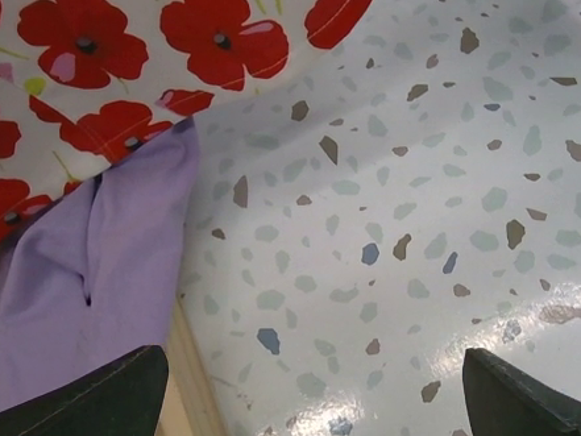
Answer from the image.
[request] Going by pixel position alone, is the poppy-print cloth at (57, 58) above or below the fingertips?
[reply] above
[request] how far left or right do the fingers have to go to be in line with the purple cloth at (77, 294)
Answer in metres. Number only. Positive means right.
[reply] -0.169
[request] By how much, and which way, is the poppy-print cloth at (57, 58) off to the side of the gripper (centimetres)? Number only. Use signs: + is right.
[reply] -14.4
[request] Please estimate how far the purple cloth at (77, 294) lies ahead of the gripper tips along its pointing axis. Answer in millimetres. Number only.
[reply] 139
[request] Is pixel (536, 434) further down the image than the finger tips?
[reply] yes
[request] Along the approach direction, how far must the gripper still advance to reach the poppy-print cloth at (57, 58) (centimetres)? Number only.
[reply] 19.0
